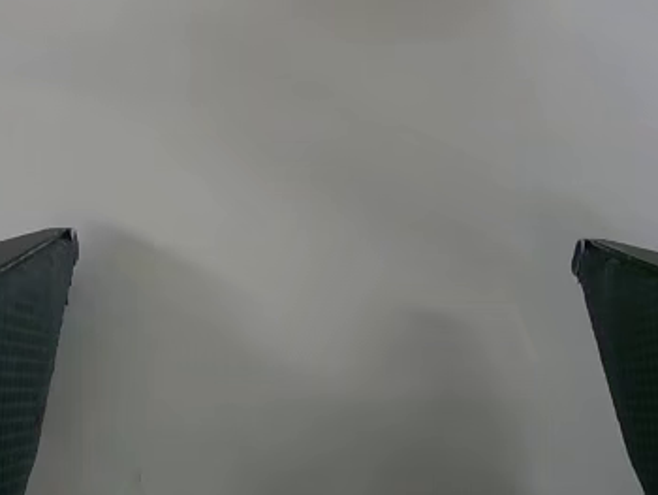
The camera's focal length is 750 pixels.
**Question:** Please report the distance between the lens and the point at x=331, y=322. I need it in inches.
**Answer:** Its depth is about 4.3 in.

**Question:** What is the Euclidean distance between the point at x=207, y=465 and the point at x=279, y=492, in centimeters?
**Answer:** It's about 1.0 cm.

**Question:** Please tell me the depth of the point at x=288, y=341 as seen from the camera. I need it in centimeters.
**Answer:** Estimated at 10.6 cm.

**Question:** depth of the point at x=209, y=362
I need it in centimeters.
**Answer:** Maybe 10.2 cm.

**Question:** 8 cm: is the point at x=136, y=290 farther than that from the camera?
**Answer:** yes

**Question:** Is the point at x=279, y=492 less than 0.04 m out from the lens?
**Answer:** no

